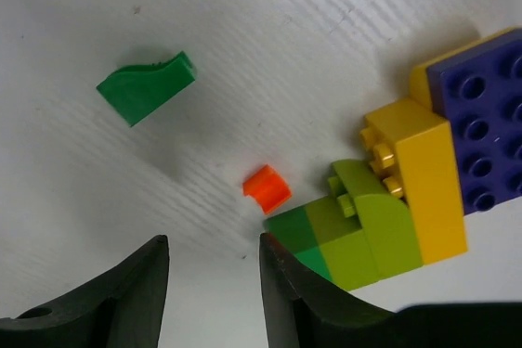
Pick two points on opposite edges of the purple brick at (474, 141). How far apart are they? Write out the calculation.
True size: about 5.9 cm
Edges: (474, 47), (474, 211)
Size in the image = 211 - 47 = 164 px
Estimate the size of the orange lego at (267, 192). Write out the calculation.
True size: about 1.8 cm
Edges: (253, 175), (279, 205)
Size in the image = sqrt((279 - 253)^2 + (205 - 175)^2) = 40 px
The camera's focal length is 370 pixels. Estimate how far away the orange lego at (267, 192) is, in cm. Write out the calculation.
Distance = focal length * true size / size in the image = 370 * 1.8 / 40 = 16.6 cm
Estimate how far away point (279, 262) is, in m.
0.109
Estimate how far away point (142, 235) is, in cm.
18.4
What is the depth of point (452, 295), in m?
0.209
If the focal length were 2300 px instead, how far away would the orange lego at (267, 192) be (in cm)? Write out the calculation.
Distance = focal length * true size / size in the image = 2300 * 1.8 / 40 = 103.5 cm
